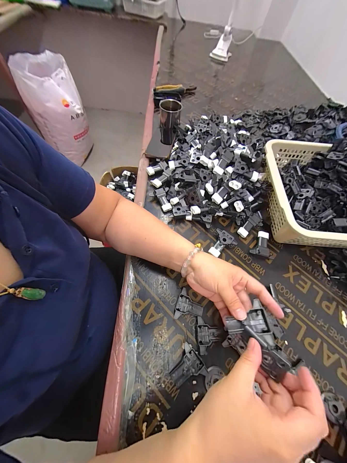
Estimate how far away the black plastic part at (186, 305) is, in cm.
32.8
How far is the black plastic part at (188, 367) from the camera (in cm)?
28.3
